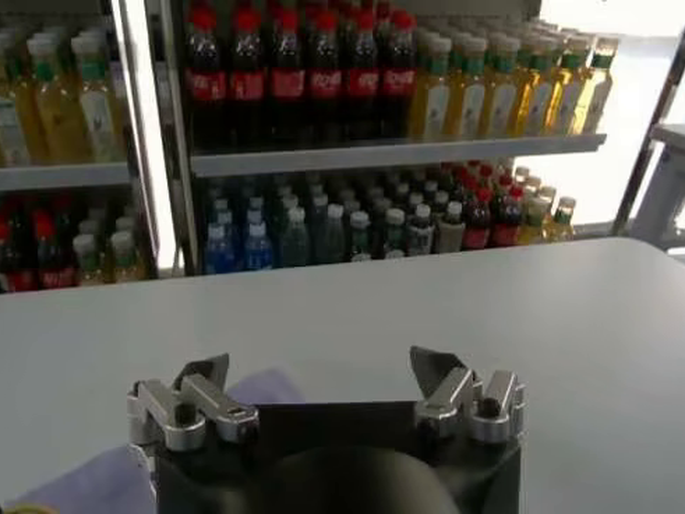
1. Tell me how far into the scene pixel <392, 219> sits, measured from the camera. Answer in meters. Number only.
0.986
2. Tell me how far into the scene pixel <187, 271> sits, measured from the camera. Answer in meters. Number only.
0.887
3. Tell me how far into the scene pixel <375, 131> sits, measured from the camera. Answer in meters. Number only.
0.918
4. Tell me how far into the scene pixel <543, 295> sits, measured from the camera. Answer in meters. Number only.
0.359
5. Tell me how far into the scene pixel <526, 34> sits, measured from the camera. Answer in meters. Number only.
0.949
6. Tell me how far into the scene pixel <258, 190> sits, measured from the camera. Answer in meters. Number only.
1.088
